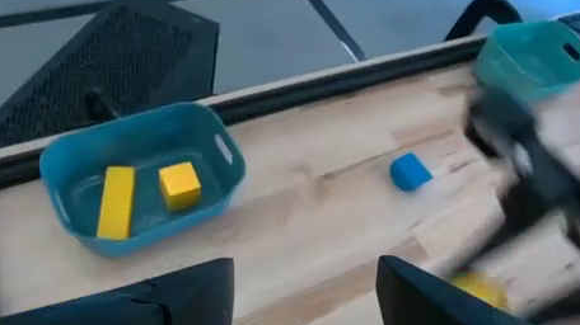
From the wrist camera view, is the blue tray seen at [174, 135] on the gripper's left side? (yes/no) yes
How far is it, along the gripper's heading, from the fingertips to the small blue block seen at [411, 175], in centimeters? That'd be 33.6 centimeters.
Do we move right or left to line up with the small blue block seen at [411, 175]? Hmm, right.
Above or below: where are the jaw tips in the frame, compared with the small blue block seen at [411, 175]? In the frame, the jaw tips are below the small blue block seen at [411, 175].
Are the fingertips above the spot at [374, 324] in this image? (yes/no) Yes.
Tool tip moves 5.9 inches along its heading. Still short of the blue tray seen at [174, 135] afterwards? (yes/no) yes
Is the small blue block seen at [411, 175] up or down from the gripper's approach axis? Shift down.
